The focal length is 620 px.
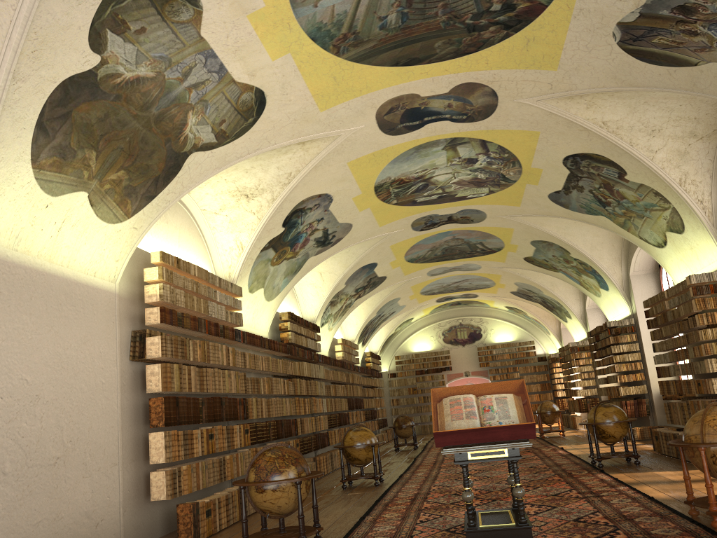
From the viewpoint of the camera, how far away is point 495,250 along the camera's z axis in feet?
79.2

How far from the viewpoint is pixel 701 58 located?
361 inches

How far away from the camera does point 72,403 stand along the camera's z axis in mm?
8598

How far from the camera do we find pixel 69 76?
24.4ft

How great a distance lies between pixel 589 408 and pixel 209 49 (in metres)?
24.0

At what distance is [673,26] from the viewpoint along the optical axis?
28.9 ft

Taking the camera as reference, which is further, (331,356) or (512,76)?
(331,356)

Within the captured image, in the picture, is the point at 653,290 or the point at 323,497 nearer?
the point at 323,497

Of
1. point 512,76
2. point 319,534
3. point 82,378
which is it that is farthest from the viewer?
point 512,76

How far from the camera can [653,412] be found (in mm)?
19848

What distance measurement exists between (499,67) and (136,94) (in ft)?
20.2

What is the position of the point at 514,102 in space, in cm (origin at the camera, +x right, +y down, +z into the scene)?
(305, -349, 1214)

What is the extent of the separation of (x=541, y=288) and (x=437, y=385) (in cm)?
1149

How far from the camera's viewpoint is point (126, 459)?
32.5ft

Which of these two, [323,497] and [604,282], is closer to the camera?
[323,497]

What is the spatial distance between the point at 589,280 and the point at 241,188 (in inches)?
570

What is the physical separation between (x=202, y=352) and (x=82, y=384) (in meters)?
3.02

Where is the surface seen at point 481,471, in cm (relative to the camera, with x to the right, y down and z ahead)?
(301, 466, 1519)

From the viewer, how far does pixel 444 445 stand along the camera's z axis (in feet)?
25.7

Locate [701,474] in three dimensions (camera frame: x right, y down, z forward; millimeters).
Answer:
(6360, 3576, 11497)

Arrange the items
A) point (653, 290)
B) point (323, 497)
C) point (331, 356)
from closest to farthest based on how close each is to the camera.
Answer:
point (323, 497) → point (653, 290) → point (331, 356)

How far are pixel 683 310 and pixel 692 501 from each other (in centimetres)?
632

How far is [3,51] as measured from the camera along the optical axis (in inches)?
261
